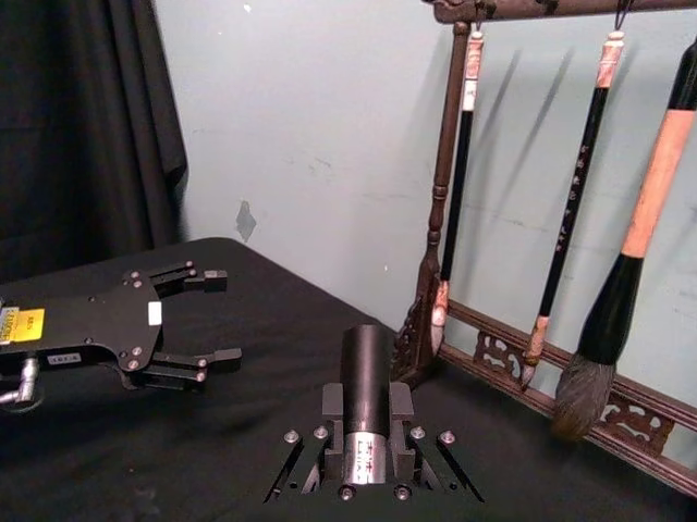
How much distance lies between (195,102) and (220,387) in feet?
1.85

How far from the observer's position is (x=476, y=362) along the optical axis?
374mm

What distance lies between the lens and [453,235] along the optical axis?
34.0cm

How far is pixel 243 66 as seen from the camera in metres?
0.63

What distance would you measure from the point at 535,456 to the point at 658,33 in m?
0.32

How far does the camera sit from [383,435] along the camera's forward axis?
5.74 inches

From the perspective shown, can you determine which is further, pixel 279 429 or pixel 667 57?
pixel 279 429

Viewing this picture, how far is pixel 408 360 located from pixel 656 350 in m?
0.20

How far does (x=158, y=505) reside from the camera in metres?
0.31

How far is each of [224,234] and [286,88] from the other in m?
0.35

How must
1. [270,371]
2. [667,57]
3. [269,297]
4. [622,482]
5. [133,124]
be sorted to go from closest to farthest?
[667,57], [622,482], [270,371], [269,297], [133,124]

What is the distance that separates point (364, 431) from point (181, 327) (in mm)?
434

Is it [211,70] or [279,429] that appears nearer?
[279,429]

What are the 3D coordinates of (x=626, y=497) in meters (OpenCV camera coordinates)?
(0.214, 0.180, 0.323)

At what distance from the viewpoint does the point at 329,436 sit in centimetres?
13.7

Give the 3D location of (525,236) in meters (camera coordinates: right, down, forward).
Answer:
(0.157, -0.022, 0.375)

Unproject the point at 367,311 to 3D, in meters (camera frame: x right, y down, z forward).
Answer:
(0.028, 0.066, 0.564)

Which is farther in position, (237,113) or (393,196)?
(237,113)

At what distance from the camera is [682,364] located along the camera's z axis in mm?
309

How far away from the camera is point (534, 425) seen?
15.25 inches

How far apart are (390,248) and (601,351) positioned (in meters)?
0.27

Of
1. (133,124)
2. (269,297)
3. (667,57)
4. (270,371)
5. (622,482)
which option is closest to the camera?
(667,57)

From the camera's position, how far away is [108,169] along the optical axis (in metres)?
0.84
